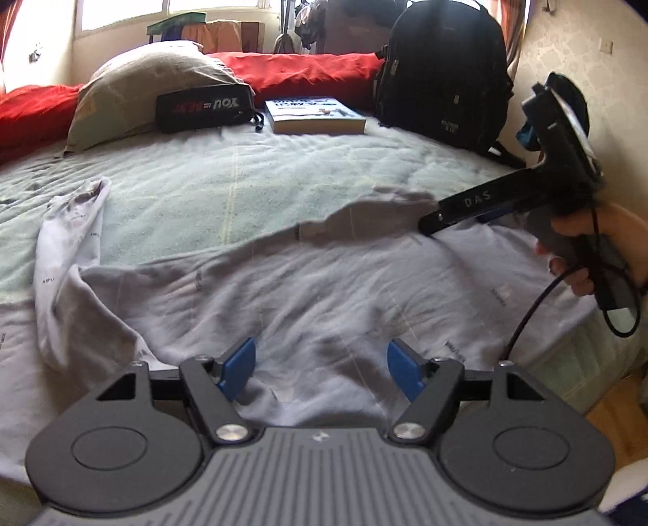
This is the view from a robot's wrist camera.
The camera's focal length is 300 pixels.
### does the spot at (110,332) sit further than 7.2 in away from the lens
Write 1 for yes and 0 for no.
0

### From where this photo was taken, how far away is the spot at (263,60) in inches? Just the number.
31.5

### Check whether the distance from the camera to the spot at (69,370) exceeds 3 in. Write 1 for yes and 0 for no.
1

### Please tell me whether the spot at (351,357) or the spot at (347,251) is farther from the camera.
spot at (347,251)

### Pick the farther one: the spot at (473,159) or the spot at (243,154).
spot at (473,159)

### Say how far the spot at (263,60) is from the spot at (347,251). In inches, please. Just the number.
35.9

